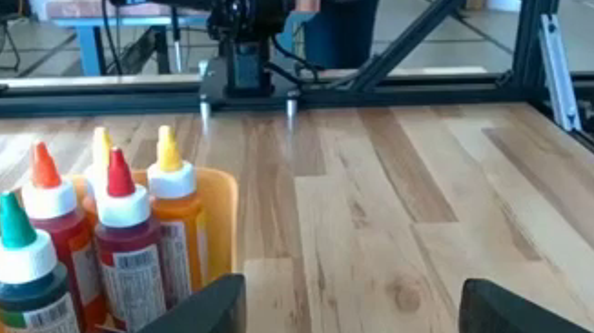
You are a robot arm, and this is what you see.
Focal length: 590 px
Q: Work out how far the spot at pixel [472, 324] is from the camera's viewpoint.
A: 98 mm
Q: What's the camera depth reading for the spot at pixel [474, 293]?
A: 100 mm
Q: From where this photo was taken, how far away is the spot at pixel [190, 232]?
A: 354 mm
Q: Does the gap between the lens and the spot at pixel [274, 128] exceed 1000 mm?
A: no
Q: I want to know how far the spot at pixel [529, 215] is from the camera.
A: 494 mm
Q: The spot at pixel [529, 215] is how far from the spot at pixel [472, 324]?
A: 430 mm
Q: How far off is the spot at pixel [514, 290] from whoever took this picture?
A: 397 mm
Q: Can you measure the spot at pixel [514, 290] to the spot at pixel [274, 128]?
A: 380 mm
